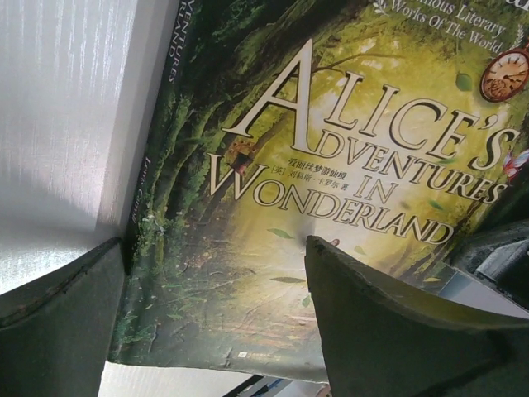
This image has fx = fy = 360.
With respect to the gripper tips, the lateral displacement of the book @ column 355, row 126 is 50 mm to the right.
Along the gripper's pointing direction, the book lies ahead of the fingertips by 18 mm.
